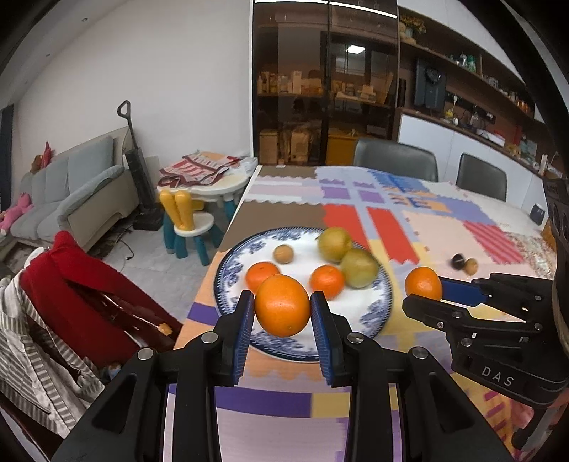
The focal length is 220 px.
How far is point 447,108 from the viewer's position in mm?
1086

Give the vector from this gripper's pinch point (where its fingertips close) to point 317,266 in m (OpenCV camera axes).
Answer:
(0.048, -0.002, 0.159)

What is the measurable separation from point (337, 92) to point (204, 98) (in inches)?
36.77

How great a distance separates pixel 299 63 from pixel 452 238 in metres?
1.216

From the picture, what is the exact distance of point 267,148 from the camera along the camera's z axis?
1270 millimetres

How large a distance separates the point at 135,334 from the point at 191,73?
167.1 cm

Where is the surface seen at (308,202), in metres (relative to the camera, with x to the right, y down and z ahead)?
(0.055, -0.083, 0.451)

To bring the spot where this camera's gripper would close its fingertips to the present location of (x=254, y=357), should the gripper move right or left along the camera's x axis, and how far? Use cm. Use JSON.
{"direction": "left", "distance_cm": 2.7}

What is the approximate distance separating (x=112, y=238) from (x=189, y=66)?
1.551 meters

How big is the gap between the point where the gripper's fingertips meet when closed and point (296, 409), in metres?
0.112

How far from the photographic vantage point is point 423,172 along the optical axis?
65.8 centimetres

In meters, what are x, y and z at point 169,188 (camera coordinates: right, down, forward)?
(-0.637, -0.302, 1.101)

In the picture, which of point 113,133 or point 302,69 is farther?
point 113,133

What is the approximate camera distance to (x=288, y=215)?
15.84 inches

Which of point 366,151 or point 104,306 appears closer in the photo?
point 104,306

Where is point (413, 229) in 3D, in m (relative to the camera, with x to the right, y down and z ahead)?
(0.259, -0.025, 0.377)

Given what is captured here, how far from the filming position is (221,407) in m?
0.145

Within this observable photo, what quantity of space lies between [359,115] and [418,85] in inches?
22.46

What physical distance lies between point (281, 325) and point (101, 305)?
343 mm

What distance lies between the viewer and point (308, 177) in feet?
1.874

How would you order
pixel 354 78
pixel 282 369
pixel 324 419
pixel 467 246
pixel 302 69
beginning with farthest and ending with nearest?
1. pixel 354 78
2. pixel 302 69
3. pixel 467 246
4. pixel 282 369
5. pixel 324 419

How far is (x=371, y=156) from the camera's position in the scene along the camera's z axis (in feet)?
2.176

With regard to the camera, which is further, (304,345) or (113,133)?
(113,133)

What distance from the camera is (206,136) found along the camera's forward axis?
144.7 cm

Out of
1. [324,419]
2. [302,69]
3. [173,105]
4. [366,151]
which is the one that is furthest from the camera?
[173,105]

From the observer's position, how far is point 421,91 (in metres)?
1.029

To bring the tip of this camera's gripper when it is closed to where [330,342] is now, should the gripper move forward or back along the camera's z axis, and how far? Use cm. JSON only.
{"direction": "back", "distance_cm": 5.7}
